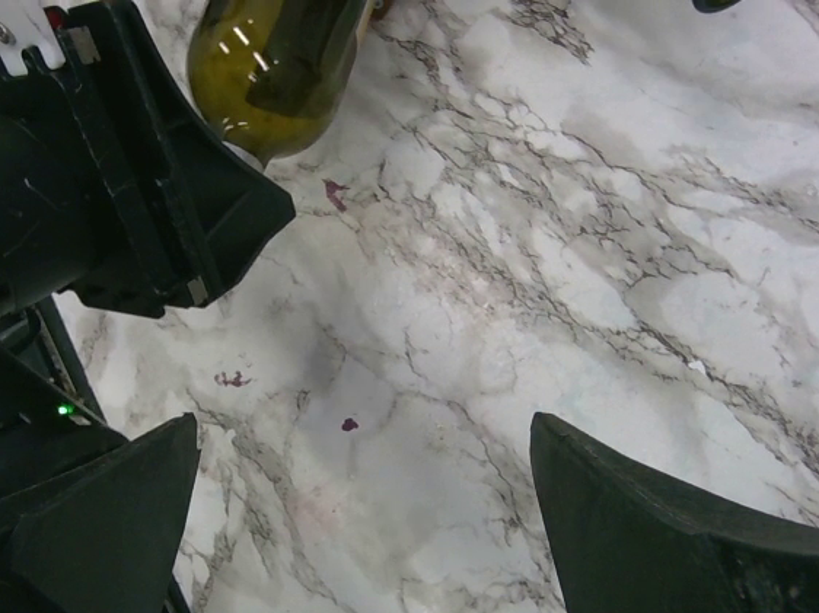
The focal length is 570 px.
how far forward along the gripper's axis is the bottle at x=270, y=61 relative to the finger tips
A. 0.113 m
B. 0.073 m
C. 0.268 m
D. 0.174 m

D.

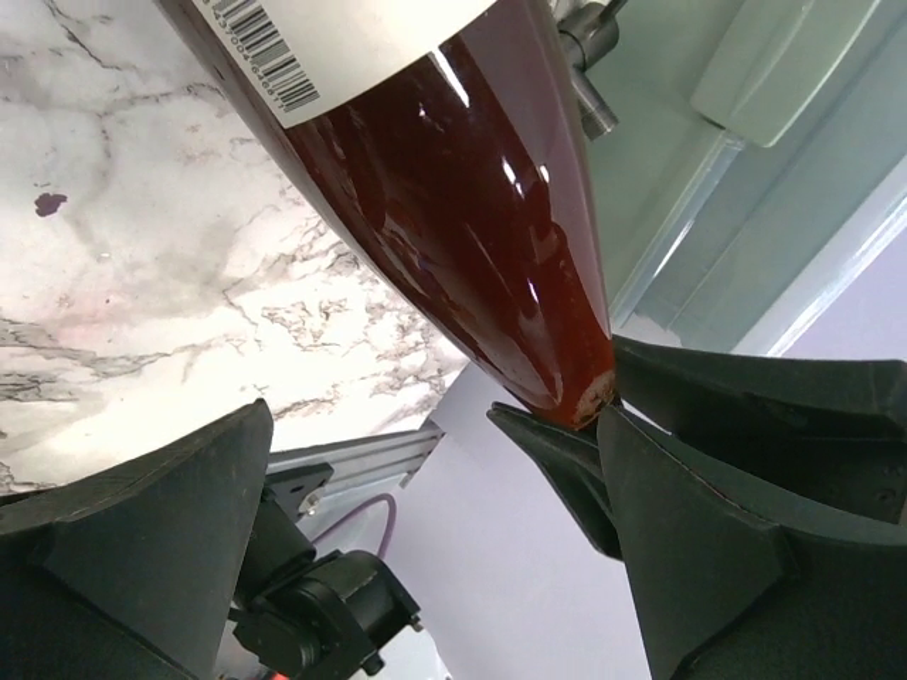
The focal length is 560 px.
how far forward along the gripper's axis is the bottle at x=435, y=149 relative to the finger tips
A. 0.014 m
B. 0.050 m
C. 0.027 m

C.

